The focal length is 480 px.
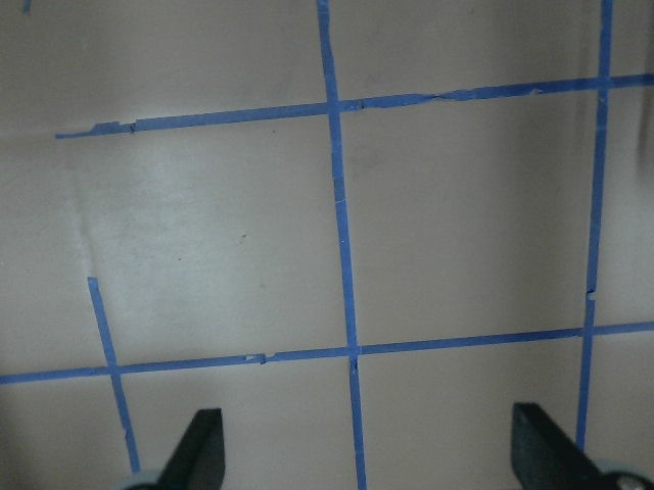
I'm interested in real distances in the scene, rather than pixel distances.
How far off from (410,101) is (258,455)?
400 mm

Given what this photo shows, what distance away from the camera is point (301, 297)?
470 millimetres

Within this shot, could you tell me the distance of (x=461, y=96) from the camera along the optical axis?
41.9cm

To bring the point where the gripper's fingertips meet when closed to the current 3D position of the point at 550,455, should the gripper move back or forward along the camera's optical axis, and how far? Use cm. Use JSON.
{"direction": "back", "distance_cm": 4.1}

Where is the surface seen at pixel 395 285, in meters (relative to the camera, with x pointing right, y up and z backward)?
(0.066, -0.040, -0.467)

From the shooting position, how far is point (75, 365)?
19.22 inches

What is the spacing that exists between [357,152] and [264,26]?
13.3 cm

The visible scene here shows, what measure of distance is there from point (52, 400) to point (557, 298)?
1.742ft

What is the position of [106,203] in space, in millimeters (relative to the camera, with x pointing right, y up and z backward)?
(-207, 39, -442)

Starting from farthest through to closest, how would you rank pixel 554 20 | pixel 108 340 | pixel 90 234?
pixel 108 340, pixel 90 234, pixel 554 20

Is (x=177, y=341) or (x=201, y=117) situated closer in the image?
(x=201, y=117)

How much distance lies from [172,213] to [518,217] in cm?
32.6

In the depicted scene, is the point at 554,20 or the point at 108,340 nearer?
the point at 554,20

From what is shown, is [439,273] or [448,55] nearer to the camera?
[448,55]

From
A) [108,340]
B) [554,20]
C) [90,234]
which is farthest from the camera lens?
[108,340]

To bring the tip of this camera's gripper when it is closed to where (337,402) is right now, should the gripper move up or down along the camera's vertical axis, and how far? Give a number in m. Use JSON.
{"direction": "down", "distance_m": 0.109}

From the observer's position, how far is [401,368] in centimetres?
49.2

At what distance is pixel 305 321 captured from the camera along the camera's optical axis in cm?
47.7

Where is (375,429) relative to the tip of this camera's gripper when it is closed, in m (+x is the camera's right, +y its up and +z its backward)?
(0.038, -0.141, -0.352)

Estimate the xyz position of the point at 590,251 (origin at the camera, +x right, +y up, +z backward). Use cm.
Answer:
(25.2, -0.6, -45.9)

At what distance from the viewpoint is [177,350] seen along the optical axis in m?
0.48

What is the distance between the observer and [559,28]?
0.40 metres

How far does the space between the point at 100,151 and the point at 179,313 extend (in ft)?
0.56

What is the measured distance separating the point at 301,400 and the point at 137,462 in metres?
0.20

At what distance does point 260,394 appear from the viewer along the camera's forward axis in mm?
499

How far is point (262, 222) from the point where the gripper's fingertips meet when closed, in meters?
0.31

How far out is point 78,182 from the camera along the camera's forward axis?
43.7 cm
